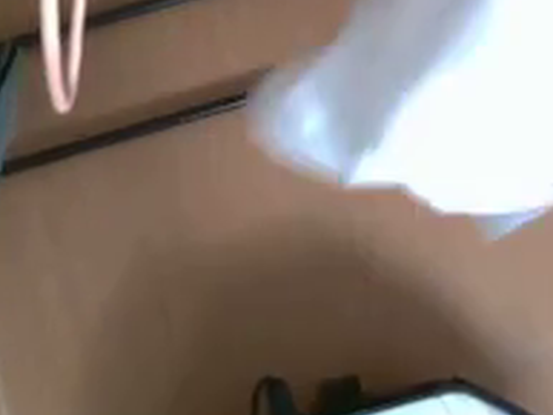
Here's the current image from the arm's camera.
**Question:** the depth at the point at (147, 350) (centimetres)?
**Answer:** approx. 124 centimetres

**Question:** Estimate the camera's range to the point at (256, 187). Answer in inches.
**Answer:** approx. 50 inches

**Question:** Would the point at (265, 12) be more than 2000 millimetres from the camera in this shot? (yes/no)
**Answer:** no

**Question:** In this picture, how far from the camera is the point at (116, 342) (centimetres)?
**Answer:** approx. 124 centimetres

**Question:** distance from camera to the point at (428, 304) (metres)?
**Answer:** approx. 1.25 metres

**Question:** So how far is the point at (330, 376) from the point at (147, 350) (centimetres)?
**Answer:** approx. 24 centimetres

